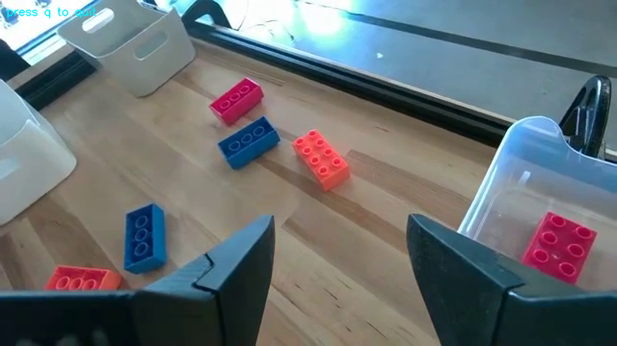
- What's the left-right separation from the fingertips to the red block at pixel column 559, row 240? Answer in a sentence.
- Measured sideways from the fingers, the position of the red block at pixel column 559, row 240 is 16.7 centimetres to the right.
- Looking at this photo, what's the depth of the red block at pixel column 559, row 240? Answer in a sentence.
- From the viewpoint of this photo, the red block at pixel column 559, row 240 is 22.5 centimetres away.
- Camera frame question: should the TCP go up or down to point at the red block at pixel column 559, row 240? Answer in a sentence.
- To be aimed dead at the red block at pixel column 559, row 240, I should move in my camera view down.
